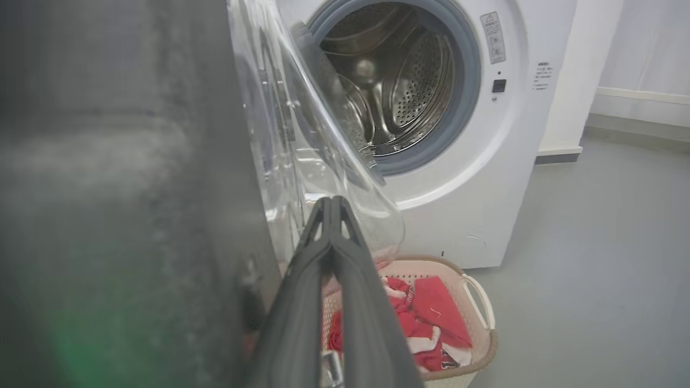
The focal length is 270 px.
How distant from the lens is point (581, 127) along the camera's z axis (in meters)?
1.109

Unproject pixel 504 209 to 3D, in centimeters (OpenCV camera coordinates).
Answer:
(36.6, 5.1, 58.9)

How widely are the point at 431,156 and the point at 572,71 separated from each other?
0.943 m

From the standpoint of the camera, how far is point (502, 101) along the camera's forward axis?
0.485 meters

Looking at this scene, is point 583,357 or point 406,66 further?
point 406,66

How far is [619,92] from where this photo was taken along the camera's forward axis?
4.477 ft

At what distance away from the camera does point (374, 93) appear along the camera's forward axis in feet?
2.770

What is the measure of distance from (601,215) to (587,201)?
9.2cm

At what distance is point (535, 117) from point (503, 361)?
1.590 ft

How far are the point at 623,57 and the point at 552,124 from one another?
0.721 m

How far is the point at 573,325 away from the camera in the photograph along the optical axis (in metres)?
0.562

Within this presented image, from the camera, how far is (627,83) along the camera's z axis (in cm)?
132.8

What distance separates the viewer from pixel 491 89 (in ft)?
1.562

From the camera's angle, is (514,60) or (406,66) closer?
(514,60)

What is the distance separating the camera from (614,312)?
0.572 meters

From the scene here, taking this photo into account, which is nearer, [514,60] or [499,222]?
[514,60]

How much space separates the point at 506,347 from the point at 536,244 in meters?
0.379

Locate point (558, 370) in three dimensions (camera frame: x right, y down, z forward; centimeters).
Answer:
(42.3, 35.8, 48.8)

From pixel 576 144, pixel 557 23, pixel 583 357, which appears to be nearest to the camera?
pixel 557 23

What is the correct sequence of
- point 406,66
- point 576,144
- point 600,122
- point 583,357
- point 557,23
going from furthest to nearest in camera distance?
point 600,122
point 576,144
point 406,66
point 583,357
point 557,23

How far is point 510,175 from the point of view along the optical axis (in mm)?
543

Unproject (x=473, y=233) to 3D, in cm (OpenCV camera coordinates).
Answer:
(31.2, 11.0, 62.3)

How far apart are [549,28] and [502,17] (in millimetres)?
76
